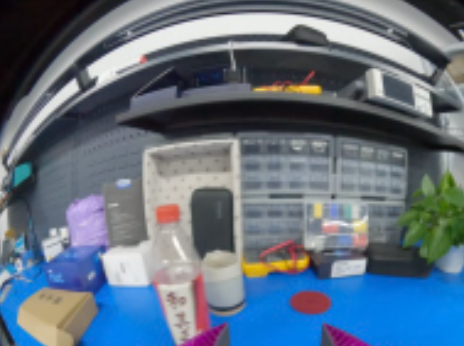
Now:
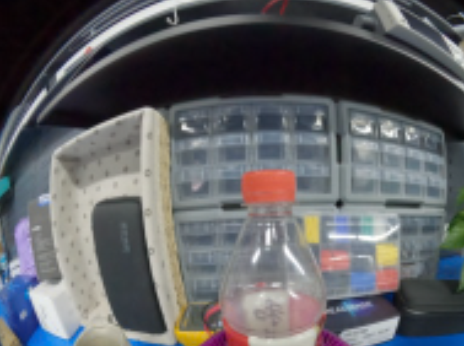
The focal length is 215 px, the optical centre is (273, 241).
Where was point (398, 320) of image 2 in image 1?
[367, 261]
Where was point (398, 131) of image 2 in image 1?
[373, 153]
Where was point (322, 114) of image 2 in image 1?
[326, 145]
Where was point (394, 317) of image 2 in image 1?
[363, 259]
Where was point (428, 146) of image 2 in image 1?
[394, 161]
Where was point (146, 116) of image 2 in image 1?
[235, 144]
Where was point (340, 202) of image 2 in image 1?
[333, 196]
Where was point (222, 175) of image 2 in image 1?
[268, 178]
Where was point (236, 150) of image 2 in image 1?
[277, 164]
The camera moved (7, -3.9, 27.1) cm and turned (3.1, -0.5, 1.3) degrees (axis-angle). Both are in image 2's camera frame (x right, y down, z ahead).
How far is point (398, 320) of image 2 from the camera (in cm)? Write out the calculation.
In image 1: (367, 261)
Lens distortion: too large to triangulate
Depth by eye ~ 27.1 cm
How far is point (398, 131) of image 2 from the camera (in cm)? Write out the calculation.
In image 1: (373, 153)
Lens distortion: too large to triangulate
Depth by eye ~ 30.9 cm
